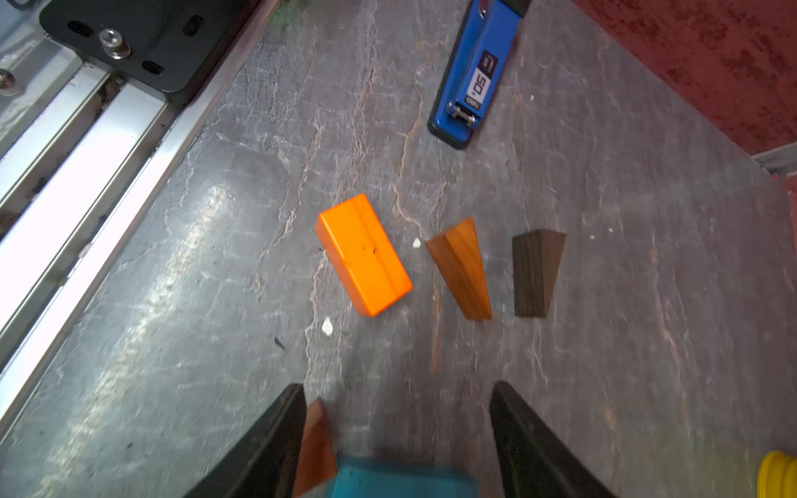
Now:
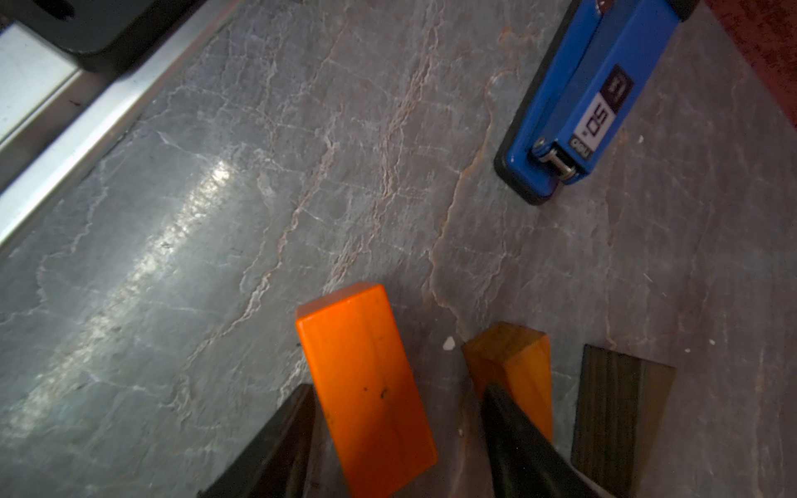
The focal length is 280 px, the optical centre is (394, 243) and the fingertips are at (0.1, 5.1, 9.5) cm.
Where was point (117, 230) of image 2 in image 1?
[203, 192]
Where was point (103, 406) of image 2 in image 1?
[212, 292]
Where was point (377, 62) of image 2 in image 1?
[339, 73]
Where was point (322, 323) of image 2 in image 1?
[333, 216]
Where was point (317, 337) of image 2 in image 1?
[331, 221]
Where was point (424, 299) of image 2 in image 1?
[395, 216]
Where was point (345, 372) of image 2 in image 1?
[350, 238]
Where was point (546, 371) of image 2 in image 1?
[473, 237]
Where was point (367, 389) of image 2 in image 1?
[365, 248]
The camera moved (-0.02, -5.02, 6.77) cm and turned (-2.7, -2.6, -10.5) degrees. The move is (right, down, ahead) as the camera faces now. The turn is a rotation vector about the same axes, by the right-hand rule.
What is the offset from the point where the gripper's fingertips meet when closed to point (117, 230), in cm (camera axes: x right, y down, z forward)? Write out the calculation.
In image 1: (203, 192)
Lens distortion: small
With the camera's turn undone = (203, 192) rotated by (2.7, 2.6, 10.5) degrees = (232, 148)
Disparity in x = 232 - 117 = 115 px
Pixels from centre = 232 - 394 = -162 px
Depth = (focal length · move right - pixels from centre · move ahead) / disparity = (280 · (-0.02) - (-162) · 6.77) / 115 = (-5.6 - (-1096.74)) / 115 = 1091.14 / 115 = 9.5 cm
Right of the camera = (x - centre x) · depth / focal length = (117 - 394) · 9.5 / 280 = -9.4 cm
Down from the camera = (y - centre y) · depth / focal length = (230 - 243) · 9.5 / 280 = -0.4 cm
From the fingertips = (right, down, depth) - fingertips = (-9.4, -0.4, 9.5) - (0.1, 5.1, 9.5) = (-9.5, -5.5, 0.0) cm
Between the fingers? no
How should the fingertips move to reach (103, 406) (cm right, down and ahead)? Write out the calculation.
In image 1: (212, 292)
Lens distortion: small
With the camera's turn undone = (212, 292) rotated by (2.7, 2.6, 10.5) degrees = (226, 246)
Disparity in y = 246 - 406 = -160 px
Pixels from centre = 246 - 243 = 3 px
Depth = (focal length · move down - pixels from centre · move ahead) / disparity = (280 · (-5.02) - 3 · 6.77) / (-160) = (-1405.6 - 20.31) / (-160) = -1425.91 / (-160) = 8.9 cm
Right of the camera ≈ -9.3 cm
Down from the camera ≈ 4.9 cm
From the fingertips = (right, down, depth) - fingertips = (-9.3, 4.9, 8.9) - (0.1, 5.1, 9.5) = (-9.4, -0.2, -0.6) cm
Between the fingers? no
